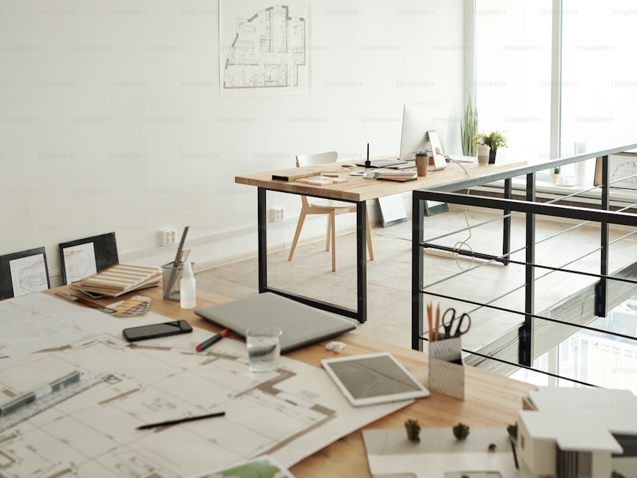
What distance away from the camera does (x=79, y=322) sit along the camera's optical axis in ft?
6.16

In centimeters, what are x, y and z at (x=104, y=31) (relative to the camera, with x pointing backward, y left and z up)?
(-460, 140, 135)

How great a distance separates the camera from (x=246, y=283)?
5.14 metres

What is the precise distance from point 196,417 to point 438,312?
22.0 inches

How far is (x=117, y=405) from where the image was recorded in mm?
1385

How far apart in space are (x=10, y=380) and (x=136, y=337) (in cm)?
31

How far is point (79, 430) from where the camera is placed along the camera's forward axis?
1.30 metres

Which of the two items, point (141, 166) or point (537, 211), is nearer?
point (537, 211)

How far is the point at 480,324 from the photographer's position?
14.2 ft

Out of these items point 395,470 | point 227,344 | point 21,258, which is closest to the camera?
point 395,470

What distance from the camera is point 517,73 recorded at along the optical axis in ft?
24.5

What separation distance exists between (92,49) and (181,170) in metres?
1.07

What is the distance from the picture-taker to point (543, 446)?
1.09m

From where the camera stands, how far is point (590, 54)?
6.94 meters

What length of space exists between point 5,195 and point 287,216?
2.48 meters

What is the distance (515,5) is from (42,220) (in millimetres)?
5313

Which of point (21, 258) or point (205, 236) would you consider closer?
point (21, 258)

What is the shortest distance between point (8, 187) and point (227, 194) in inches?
69.2

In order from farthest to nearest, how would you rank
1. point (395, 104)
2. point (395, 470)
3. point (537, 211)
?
1. point (395, 104)
2. point (537, 211)
3. point (395, 470)

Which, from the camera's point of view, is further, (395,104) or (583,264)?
(395,104)

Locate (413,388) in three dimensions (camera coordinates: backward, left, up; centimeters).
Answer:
(-145, -19, -31)

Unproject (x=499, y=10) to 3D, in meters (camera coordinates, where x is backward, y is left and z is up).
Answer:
(-7.51, -1.91, 2.42)

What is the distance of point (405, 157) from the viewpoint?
5.11 meters
